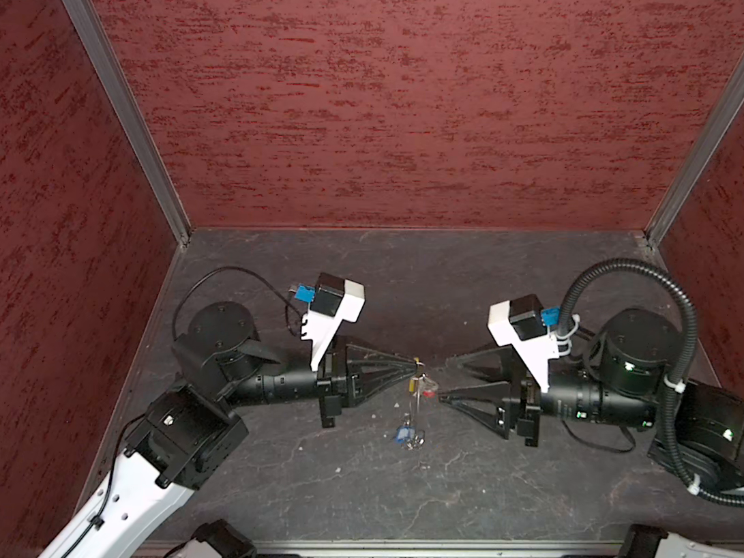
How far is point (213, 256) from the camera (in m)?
1.19
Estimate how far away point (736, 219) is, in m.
0.99
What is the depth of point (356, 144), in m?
1.07
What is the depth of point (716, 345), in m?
1.05
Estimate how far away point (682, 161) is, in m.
1.11
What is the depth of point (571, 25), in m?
0.88
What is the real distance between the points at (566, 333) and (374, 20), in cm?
68.0
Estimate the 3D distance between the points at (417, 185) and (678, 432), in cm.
83.2
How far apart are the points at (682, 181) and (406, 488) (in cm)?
90.4
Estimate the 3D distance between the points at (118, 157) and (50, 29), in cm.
25.4
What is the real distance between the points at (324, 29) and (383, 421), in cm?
72.0
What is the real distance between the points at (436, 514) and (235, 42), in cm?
90.2
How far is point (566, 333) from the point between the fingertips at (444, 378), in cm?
14.6
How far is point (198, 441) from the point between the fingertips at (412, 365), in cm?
22.1
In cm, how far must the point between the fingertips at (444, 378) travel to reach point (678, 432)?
22.3
